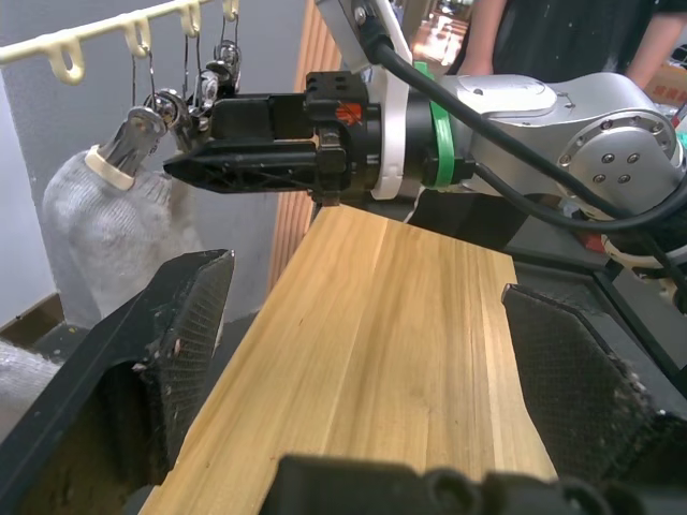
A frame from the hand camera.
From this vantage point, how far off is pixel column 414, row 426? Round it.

14 in

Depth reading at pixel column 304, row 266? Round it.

20 in

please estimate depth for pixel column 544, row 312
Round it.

3 in

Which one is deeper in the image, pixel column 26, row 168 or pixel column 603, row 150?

Pixel column 26, row 168

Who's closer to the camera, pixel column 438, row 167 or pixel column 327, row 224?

Pixel column 438, row 167

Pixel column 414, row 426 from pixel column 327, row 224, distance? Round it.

13 in

